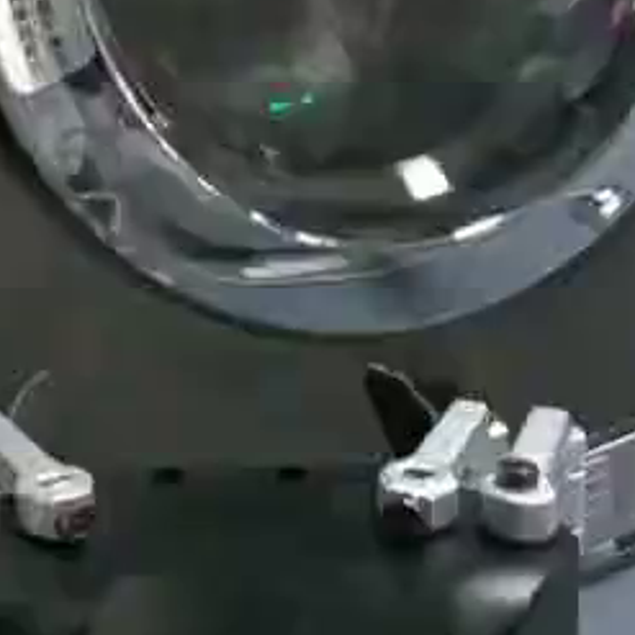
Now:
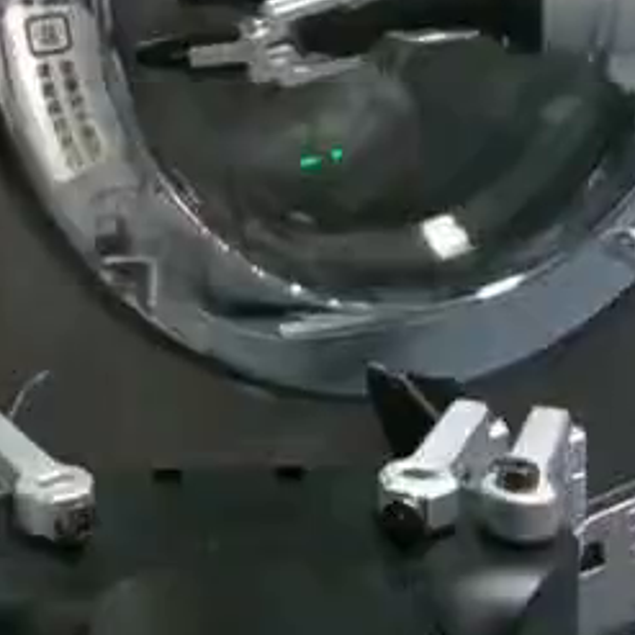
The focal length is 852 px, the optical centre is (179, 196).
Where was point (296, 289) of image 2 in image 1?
[271, 224]
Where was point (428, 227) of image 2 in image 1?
[402, 168]
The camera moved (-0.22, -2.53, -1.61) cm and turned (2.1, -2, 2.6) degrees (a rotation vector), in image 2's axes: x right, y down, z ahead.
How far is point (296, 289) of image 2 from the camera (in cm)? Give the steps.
In image 1: (271, 224)
Lens distortion: small
Corrected for the turn = (271, 224) rotated by (-2.1, 2, -2.6) degrees = (303, 251)
Parallax in y = 251 - 289 = -38 px
Pixels from centre = 251 - 196 = 55 px
Depth = (focal length * move down - pixels from centre * move ahead) / parallax = (852 * (-2.53) - 55 * (-1.61)) / (-38) = (-2155.56 - (-88.55)) / (-38) = -2067.01 / (-38) = 54.4 cm
